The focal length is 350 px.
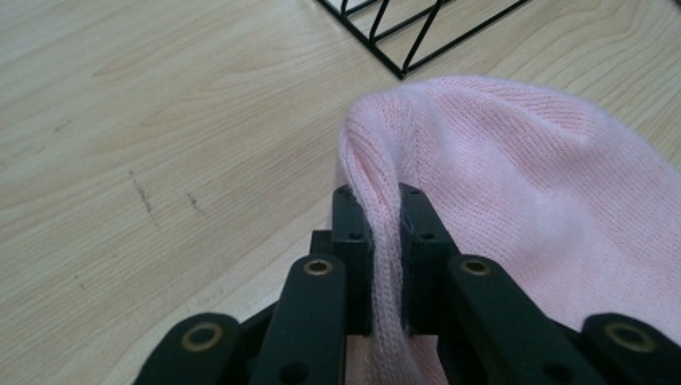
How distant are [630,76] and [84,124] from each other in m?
0.33

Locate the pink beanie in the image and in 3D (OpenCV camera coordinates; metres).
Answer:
(516,193), at (0.085, 0.000, 0.169)

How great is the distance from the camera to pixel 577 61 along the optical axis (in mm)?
217

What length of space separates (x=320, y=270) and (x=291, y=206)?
11.1 cm

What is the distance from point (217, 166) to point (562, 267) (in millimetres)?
181

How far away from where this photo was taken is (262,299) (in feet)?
0.53

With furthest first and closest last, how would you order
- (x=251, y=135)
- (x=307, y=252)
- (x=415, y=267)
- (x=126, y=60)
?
(x=126, y=60) > (x=251, y=135) > (x=307, y=252) > (x=415, y=267)

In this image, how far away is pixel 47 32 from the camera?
23.6cm

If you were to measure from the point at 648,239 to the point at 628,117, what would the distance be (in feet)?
0.25

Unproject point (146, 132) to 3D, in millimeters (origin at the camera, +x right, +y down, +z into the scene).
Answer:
(-113, -35, 201)

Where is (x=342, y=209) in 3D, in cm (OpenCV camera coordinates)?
(0.0, 0.4, 9.4)

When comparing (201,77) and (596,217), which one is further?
(201,77)

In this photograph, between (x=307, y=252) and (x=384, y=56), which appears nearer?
(x=307, y=252)

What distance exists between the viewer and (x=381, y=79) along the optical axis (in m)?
0.21

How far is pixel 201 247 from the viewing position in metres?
0.17

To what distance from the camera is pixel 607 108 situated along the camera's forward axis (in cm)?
20.2

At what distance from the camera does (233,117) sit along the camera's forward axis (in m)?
0.20

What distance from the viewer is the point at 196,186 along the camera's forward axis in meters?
0.19
